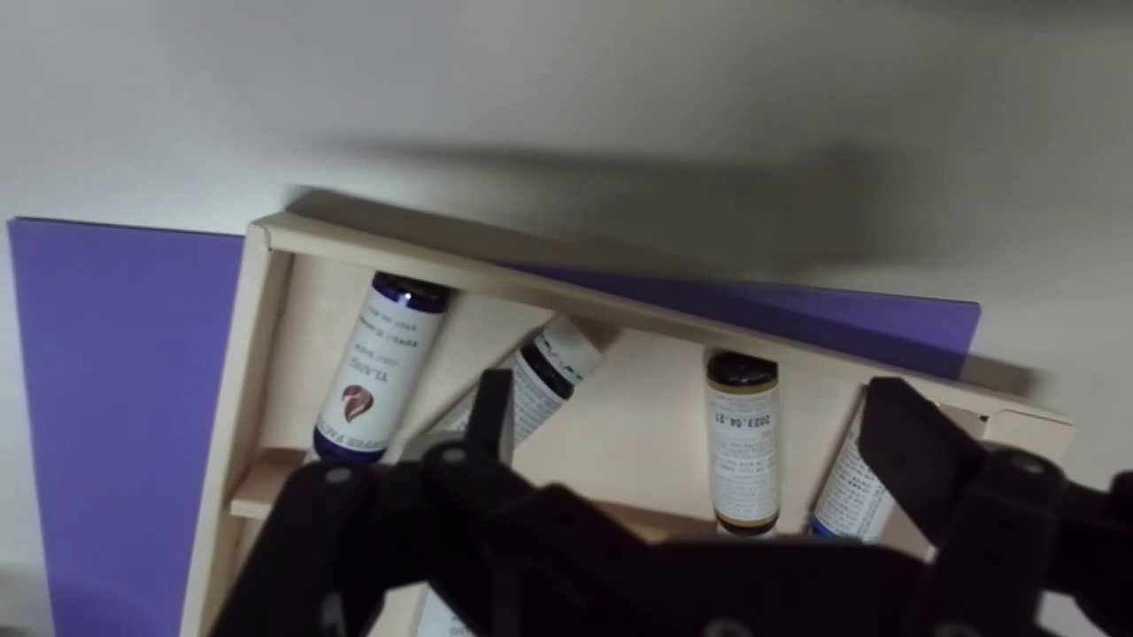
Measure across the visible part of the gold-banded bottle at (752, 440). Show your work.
Actual span ≈ 2.6 cm
Endpoints: (707, 442), (782, 440)
Span in the image = √((782 − 707)² + (442 − 440)²) = 75 px
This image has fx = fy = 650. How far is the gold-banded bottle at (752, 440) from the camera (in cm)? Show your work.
Distance = focal length × actual span ÷ span in the image = 650 × 2.6 ÷ 75 = 22.5 cm
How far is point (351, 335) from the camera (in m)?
0.198
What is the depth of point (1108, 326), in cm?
26.1
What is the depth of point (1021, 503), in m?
0.097
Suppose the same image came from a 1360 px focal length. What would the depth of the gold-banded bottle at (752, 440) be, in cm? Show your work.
Distance = focal length × actual span ÷ span in the image = 1360 × 2.6 ÷ 75 = 47.1 cm
